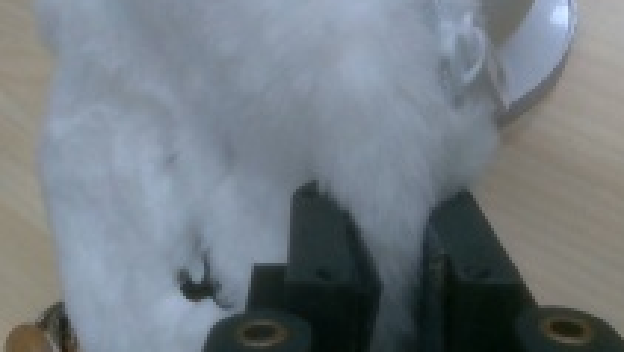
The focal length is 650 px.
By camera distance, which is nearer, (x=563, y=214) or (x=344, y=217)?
(x=344, y=217)

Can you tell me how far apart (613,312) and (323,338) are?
209mm

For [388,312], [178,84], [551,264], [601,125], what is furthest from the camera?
[601,125]

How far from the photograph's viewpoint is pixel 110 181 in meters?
0.14

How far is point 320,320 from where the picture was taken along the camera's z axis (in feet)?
0.25

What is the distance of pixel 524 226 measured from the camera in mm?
272

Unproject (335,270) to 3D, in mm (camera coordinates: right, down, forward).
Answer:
(3, 12, 78)

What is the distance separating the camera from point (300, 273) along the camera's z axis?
0.254 ft

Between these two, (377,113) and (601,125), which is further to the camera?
(601,125)

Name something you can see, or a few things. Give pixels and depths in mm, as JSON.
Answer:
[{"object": "plush", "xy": [270, 99], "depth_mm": 101}]

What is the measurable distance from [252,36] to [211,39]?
11 mm

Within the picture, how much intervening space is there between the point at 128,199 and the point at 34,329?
0.17 meters

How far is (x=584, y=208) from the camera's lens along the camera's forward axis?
27.3cm

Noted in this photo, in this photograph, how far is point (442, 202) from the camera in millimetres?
94

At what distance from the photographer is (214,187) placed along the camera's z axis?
0.383ft

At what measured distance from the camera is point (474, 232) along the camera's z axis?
0.09 m

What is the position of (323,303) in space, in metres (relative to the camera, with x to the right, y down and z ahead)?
(0.001, 0.015, 0.076)

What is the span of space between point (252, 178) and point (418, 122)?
0.03 meters
